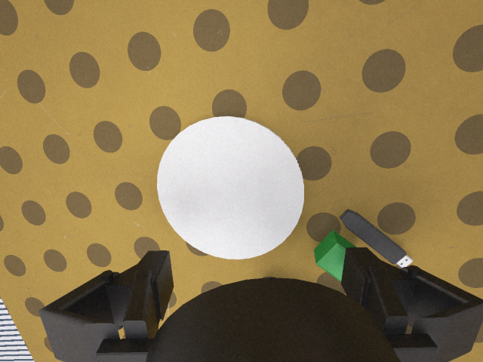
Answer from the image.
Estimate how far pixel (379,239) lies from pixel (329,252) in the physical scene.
3.1 centimetres.
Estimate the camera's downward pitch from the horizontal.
71 degrees.
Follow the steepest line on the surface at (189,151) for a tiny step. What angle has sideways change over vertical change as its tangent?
90 degrees.
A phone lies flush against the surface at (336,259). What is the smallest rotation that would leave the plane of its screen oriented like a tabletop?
0 degrees.
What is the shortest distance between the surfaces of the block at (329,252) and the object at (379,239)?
0.6 centimetres.
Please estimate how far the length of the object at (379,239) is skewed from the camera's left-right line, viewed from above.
37 degrees.
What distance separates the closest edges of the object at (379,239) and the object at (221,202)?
2.2 centimetres.
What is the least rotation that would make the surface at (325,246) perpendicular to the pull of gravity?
90 degrees.
